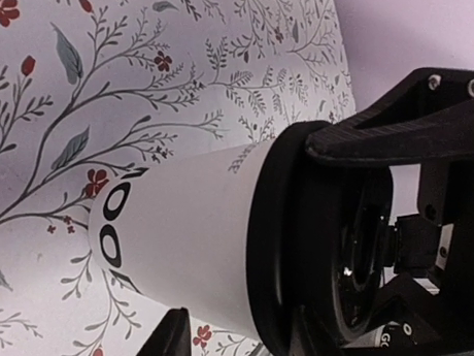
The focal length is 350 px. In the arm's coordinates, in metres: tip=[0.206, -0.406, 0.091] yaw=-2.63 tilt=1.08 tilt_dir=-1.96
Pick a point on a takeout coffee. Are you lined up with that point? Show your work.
Takeout coffee: at (184, 233)
Going straight down, the gripper lands at: (239, 323)
Offset right in the image ≈ 0.005 m, ignoring height (the point only appears left of the landing spot because of the viewpoint)
Offset up in the image ≈ 0.025 m
Image right, in the arm's axes = (cos(yaw), sin(yaw)) = (cos(-2.63), sin(-2.63)) = (-0.872, -0.490)
Image up, in the arm's axes = (-sin(yaw), cos(yaw)) = (0.490, -0.872)
Move = offset right × image right + offset up × image up = 0.005 × (-0.872, -0.490) + 0.025 × (0.490, -0.872) = (0.008, -0.024) m
Goal = tip + move = (0.206, -0.406) + (0.008, -0.024) = (0.214, -0.430) m
Length of the move = √(0.008² + (-0.024)²) = 0.025 m
Lined up (within 0.02 m)? 0.025 ≥ 0.02, so no
